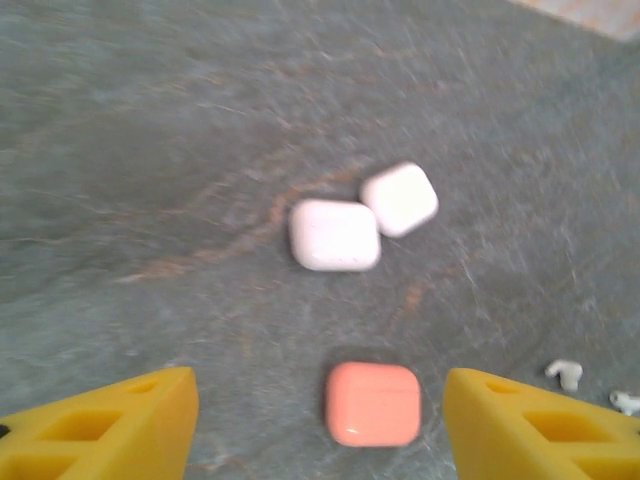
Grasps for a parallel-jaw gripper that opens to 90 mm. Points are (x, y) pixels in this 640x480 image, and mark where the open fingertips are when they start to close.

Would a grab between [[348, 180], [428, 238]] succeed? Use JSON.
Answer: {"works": true}

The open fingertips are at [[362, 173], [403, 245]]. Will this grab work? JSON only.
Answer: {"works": true}

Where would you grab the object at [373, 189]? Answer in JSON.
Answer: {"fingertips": [[340, 167], [387, 285]]}

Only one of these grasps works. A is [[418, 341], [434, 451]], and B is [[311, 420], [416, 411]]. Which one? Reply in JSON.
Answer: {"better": "B", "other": "misses"}

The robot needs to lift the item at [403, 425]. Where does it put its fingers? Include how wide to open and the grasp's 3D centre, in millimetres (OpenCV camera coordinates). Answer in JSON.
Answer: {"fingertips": [[365, 345], [367, 465]], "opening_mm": 67, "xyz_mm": [30, 96, 233]}

